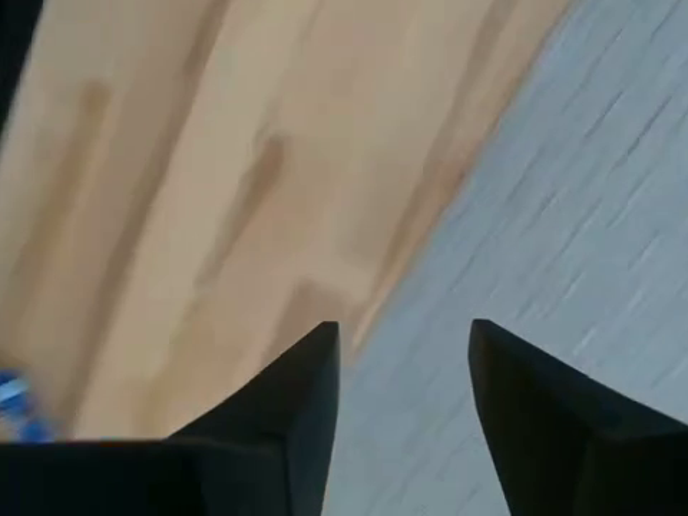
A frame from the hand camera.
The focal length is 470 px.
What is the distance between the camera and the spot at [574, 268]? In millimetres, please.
232 millimetres
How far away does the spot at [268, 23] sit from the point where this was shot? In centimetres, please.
23.8 centimetres
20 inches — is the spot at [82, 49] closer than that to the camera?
Yes
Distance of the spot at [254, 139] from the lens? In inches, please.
9.7 inches
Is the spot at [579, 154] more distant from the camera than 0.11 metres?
Yes
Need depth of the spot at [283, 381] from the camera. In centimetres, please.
7.5 centimetres
